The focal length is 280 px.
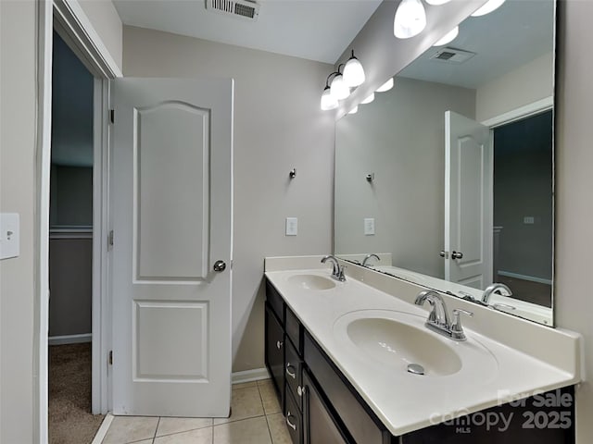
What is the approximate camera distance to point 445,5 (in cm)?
121

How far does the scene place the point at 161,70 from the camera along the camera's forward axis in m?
1.88

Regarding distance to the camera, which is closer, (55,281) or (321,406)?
(321,406)

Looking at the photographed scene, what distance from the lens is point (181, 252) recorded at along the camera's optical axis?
65.4 inches

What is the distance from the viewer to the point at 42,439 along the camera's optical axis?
90cm

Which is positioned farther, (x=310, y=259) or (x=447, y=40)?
(x=310, y=259)

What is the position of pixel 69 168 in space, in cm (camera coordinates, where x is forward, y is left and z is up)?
(598, 492, 115)

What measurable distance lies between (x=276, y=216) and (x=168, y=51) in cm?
136

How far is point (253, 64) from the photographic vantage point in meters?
2.04

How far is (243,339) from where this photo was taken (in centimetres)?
206

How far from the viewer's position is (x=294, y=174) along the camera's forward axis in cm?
211

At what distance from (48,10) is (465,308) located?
71.3 inches

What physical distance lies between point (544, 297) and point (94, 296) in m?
2.14

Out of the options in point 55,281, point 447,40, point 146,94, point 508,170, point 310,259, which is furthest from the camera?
point 55,281

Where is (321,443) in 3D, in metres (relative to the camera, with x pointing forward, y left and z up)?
(1.00, -0.09, -0.80)

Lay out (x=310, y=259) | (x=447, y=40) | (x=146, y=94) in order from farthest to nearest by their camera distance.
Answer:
1. (x=310, y=259)
2. (x=146, y=94)
3. (x=447, y=40)

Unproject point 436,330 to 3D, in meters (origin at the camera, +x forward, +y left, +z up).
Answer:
(1.02, -0.52, -0.40)

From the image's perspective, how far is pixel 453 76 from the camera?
1.21 m

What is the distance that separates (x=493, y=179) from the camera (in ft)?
3.41

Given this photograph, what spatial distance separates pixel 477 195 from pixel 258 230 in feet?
4.59

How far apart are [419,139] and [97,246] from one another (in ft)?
6.31

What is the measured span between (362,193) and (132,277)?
5.10 feet
